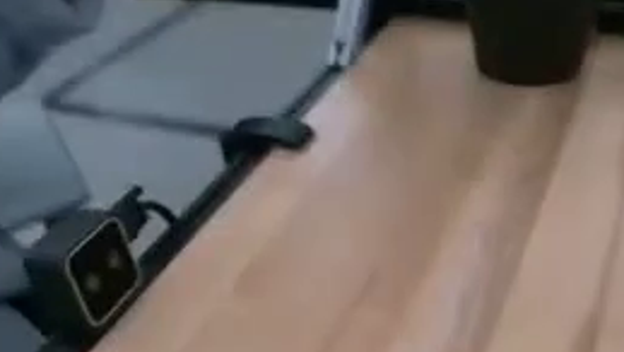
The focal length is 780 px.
Q: From this vantage point, how far off is pixel x=109, y=324? No need to be exact.
A: 15 inches
Q: Out of pixel x=326, y=249 and pixel x=468, y=131, which is closer in?
A: pixel x=326, y=249
Q: Estimate the distance from the camera to pixel x=249, y=210. No need to be exact.
A: 19 inches
Q: how far away is pixel x=468, y=131 from pixel x=138, y=319
No need to be exact.
A: 10 inches
Q: Quick one: depth of pixel x=499, y=218? No need to be exact.
A: 17 inches
Q: At what distance from the camera does pixel x=138, y=319 appear? No need to be exact.
A: 16 inches
Q: Please report the distance between the lens and pixel x=393, y=288. No need to be exact.
A: 16 inches
